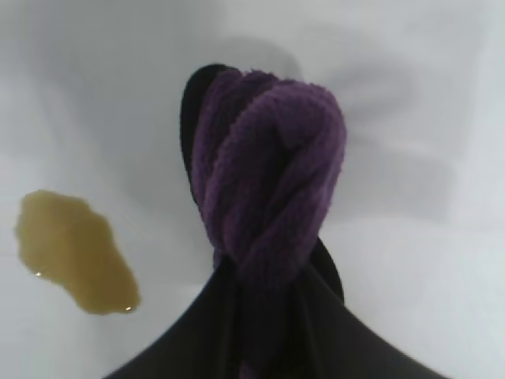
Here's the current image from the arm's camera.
Tell me the actual length of the stain. Give it in cm. Answer: 7.1 centimeters
Please tell me the depth of the stain as seen from the camera. Give it in cm. Answer: 20.0 centimeters
